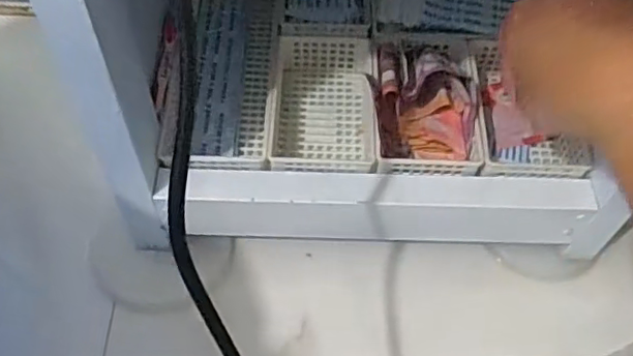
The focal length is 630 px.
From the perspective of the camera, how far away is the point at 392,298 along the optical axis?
1.591 ft

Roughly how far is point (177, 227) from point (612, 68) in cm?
20.2

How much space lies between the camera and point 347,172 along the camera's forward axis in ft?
1.460

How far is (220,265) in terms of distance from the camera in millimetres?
485

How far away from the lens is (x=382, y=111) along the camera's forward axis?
18.69 inches

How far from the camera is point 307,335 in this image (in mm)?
468

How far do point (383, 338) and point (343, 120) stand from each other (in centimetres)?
17.0

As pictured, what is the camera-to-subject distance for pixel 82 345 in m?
0.455

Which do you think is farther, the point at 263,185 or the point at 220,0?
the point at 220,0

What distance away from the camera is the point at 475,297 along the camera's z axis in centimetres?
50.0

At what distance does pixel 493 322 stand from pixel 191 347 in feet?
0.767

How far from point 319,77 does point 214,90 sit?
0.086m

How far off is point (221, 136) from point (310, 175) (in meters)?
0.078

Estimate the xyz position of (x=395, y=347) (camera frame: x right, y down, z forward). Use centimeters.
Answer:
(5.9, 12.5, 46.6)

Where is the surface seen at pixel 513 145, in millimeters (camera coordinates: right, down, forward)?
(150, -25, 478)

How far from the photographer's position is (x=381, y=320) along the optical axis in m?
0.475

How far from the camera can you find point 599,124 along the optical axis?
0.285 meters

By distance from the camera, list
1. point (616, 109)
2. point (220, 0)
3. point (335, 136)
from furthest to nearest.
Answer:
point (220, 0), point (335, 136), point (616, 109)

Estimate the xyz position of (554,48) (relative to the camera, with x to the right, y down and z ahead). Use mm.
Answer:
(116, -63, 305)

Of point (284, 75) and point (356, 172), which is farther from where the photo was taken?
point (284, 75)

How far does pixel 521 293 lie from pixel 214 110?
0.284 meters

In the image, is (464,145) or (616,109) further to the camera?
(464,145)

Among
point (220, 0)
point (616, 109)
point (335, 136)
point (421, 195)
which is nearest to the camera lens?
point (616, 109)
